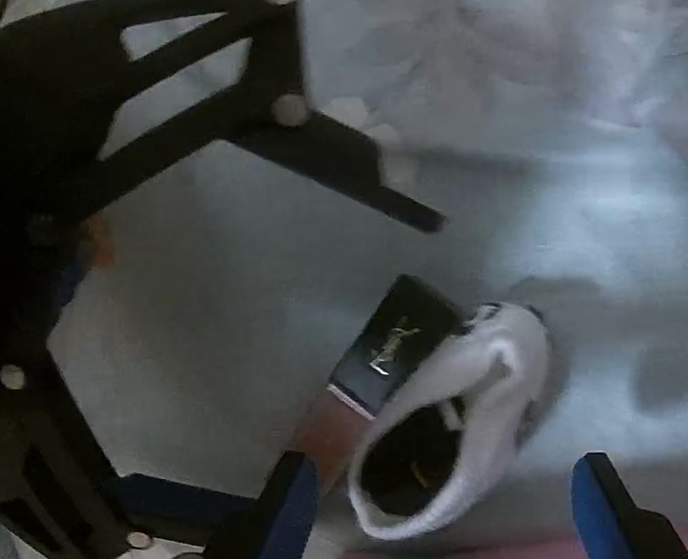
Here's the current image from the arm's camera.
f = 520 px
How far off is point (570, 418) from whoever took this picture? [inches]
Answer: Estimated at 6.0 in.
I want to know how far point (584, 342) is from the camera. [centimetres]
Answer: Approximately 15.0 cm.
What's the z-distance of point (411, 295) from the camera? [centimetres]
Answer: Looks like 15.1 cm.
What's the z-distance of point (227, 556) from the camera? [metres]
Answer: Looks like 0.079 m.
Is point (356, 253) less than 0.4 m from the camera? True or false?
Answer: true
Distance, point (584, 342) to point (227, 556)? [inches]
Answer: Straight line: 4.8 in.
